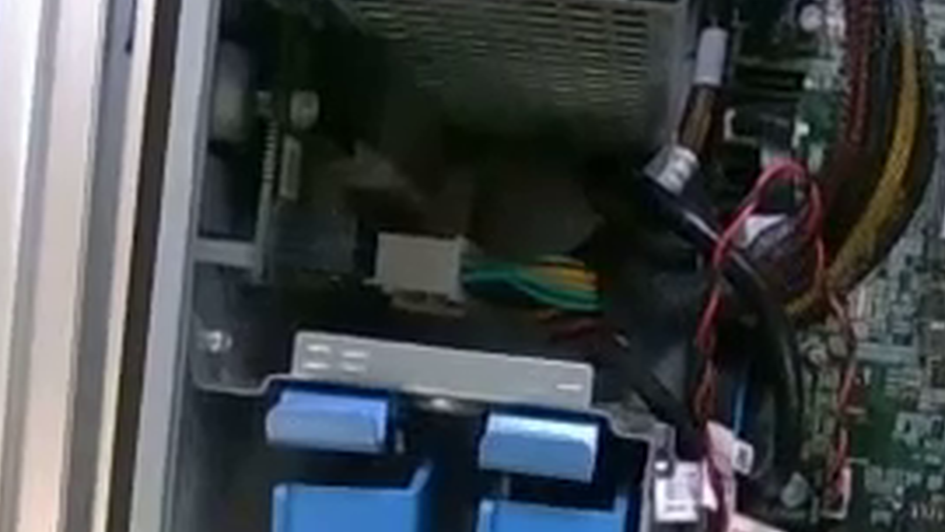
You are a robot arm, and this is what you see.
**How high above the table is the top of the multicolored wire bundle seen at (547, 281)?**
91 mm.

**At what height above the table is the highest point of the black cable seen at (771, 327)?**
91 mm.

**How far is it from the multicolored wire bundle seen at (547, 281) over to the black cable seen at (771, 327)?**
45 mm.

